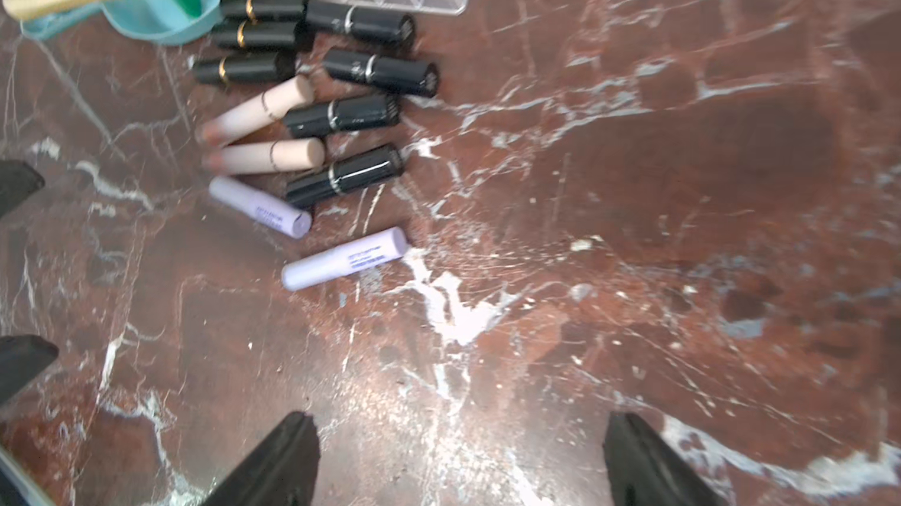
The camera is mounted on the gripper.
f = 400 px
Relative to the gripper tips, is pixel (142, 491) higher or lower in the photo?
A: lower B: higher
A
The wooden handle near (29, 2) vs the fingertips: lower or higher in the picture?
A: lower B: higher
B
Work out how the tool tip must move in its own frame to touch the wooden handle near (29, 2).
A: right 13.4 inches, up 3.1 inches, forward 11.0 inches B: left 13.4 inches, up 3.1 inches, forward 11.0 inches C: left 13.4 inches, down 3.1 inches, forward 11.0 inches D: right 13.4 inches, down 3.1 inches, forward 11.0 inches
B
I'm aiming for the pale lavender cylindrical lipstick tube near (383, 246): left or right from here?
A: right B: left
B
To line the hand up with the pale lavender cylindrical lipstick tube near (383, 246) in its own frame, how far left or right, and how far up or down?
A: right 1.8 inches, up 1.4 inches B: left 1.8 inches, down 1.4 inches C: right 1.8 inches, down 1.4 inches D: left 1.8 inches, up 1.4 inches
B
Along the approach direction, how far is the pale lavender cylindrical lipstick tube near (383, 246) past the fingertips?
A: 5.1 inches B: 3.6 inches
A
